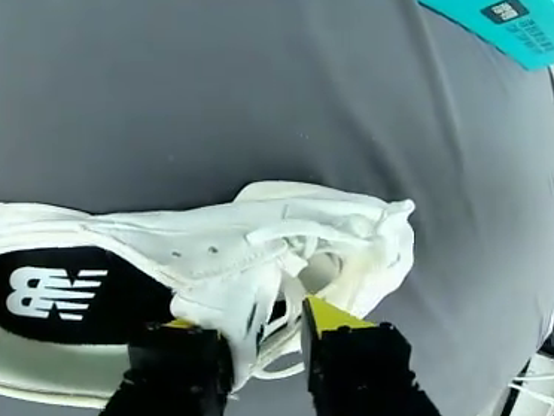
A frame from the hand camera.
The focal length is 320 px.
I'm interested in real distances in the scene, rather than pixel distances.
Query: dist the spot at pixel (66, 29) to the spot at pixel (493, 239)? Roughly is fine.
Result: 50 cm.
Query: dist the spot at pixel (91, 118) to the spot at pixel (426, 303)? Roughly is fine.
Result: 33 cm.
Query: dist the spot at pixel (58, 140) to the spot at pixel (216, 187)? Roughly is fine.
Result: 11 cm.
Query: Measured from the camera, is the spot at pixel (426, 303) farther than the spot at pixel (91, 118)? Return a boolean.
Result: True
